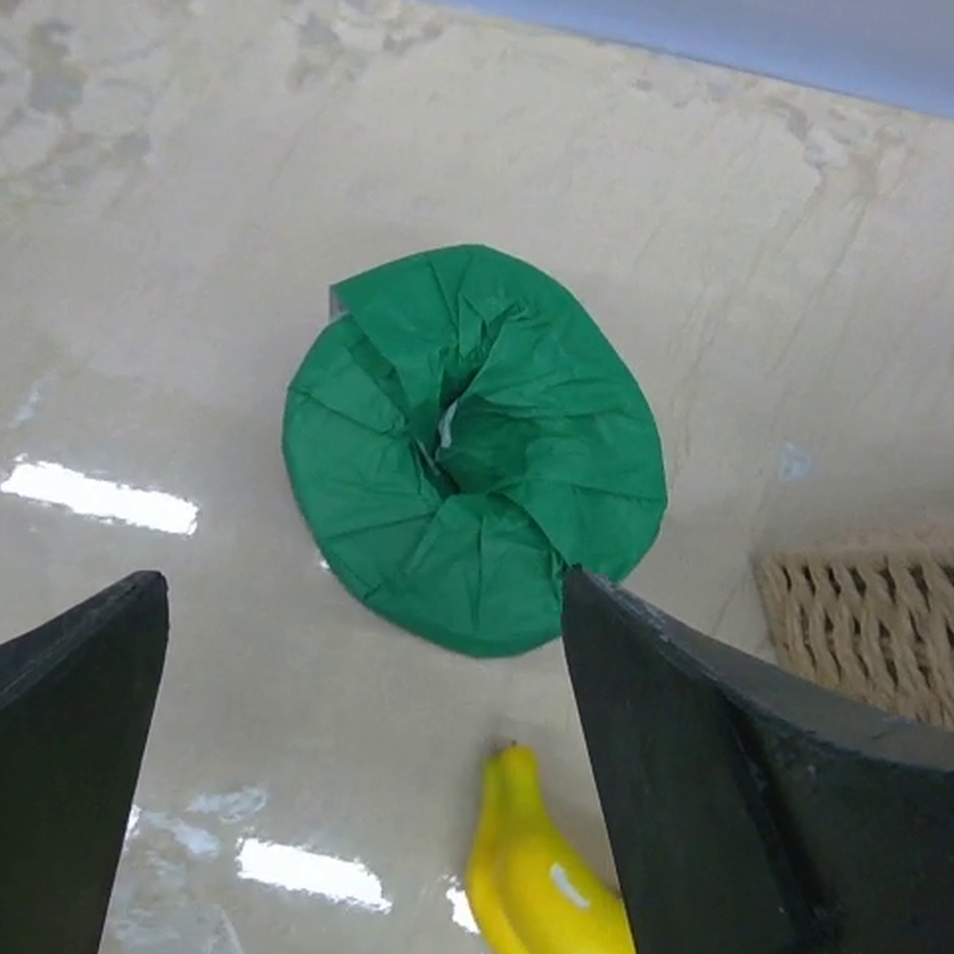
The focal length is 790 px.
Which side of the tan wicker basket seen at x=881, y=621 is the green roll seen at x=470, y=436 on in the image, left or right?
Left.

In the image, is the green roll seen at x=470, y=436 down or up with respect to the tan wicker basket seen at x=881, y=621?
Up.

